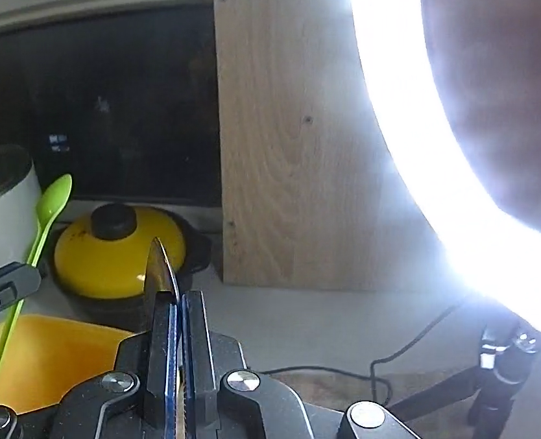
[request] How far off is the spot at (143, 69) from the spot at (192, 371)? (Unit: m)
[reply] About 0.461 m
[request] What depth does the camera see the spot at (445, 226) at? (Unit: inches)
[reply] About 7.1 in
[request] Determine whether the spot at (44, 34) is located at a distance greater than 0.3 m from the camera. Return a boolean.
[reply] True
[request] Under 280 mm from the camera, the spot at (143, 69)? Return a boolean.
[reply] False
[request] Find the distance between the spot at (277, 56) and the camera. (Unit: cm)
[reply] About 35.7 cm
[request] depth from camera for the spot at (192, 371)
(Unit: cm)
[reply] About 8.3 cm
